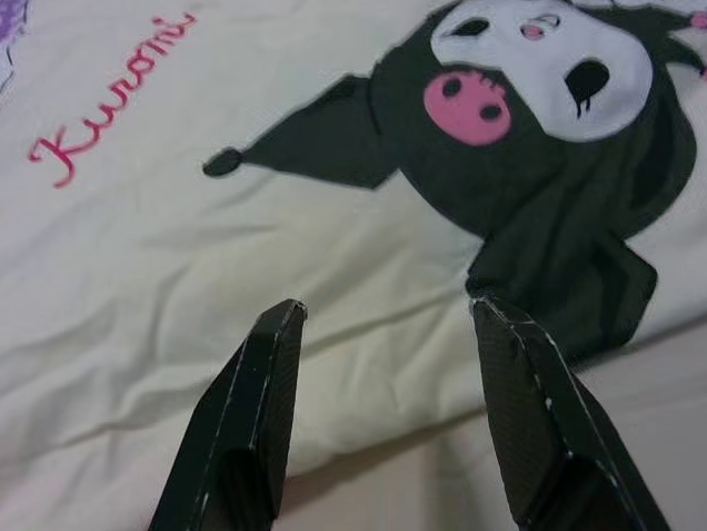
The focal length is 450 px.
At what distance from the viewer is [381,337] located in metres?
0.176

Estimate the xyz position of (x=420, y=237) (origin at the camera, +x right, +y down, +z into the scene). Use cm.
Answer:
(2.7, -1.1, 18.2)

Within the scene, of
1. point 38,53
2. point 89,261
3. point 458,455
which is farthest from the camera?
point 38,53

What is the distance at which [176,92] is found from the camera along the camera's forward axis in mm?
250

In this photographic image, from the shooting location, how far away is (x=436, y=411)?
0.567ft

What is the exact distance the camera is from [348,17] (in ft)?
0.806

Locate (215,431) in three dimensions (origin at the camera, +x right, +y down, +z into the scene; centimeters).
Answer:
(-2.1, 2.5, 6.9)

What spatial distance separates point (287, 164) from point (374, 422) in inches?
4.43

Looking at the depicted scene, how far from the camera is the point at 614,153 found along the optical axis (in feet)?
0.624

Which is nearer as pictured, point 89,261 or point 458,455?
point 458,455

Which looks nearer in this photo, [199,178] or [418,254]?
[418,254]

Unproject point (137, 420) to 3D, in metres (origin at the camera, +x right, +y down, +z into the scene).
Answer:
(-0.082, 0.059, 0.173)

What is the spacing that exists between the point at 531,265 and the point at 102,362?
17.2 cm

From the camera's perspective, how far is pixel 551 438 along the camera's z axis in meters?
0.068

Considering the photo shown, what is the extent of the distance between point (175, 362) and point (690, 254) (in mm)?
205

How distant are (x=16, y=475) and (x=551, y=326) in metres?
0.211

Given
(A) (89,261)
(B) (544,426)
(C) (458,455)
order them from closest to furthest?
(B) (544,426) < (C) (458,455) < (A) (89,261)

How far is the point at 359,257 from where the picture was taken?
18.0 cm

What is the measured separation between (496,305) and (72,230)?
20.1 cm

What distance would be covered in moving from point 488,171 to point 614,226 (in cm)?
5.4

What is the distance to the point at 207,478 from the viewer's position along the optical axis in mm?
62

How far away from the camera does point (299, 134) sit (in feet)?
0.674
